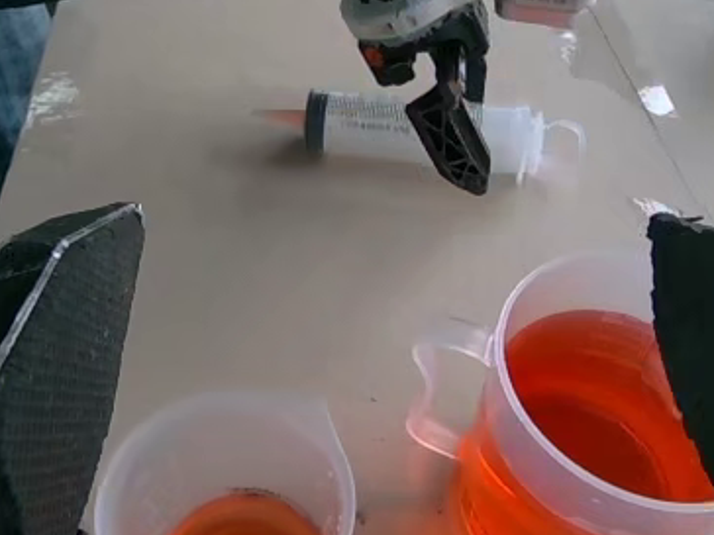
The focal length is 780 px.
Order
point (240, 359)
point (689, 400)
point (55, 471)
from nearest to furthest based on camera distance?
point (55, 471), point (689, 400), point (240, 359)

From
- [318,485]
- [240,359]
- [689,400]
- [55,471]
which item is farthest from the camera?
[240,359]

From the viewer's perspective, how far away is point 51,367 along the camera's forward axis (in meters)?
0.07

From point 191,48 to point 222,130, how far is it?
3.23 inches

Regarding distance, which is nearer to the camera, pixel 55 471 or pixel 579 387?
pixel 55 471

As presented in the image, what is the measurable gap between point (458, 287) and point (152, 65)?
242 mm

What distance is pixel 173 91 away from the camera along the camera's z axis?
0.46 metres

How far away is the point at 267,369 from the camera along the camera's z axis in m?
0.34

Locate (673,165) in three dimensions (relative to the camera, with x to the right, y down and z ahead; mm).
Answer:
(177, -57, 439)

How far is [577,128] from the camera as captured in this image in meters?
0.46

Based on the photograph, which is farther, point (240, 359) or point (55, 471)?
point (240, 359)

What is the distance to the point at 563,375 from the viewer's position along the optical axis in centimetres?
28.9

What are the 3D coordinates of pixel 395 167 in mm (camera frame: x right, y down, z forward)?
(20, -55, 428)

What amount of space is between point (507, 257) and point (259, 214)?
0.420ft

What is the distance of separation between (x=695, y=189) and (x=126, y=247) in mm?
397

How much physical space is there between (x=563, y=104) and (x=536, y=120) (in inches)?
2.44

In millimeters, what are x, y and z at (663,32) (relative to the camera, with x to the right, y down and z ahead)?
(208, -160, 523)

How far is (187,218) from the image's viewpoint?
1.307 ft

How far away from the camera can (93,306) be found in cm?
8.3

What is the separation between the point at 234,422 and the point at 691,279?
0.20 m

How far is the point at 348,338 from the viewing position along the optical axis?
1.170 feet

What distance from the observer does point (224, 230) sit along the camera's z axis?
15.55 inches

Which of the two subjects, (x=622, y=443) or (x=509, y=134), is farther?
(x=509, y=134)
